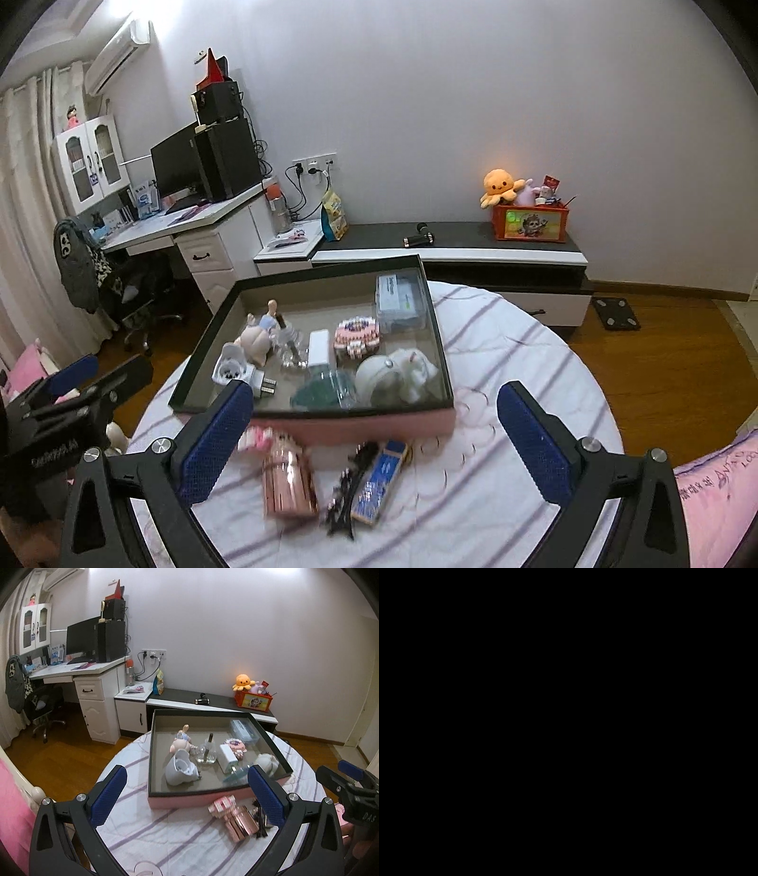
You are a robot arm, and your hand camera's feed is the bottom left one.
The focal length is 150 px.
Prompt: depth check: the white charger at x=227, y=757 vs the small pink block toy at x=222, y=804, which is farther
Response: the white charger

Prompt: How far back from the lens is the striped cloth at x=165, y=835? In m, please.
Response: 0.176 meters

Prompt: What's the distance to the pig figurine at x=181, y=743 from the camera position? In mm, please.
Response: 298 millimeters

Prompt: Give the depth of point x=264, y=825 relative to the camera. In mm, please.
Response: 185 millimeters

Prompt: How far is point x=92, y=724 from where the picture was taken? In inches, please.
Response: 45.4 inches

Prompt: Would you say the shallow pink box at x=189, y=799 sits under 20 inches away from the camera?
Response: yep

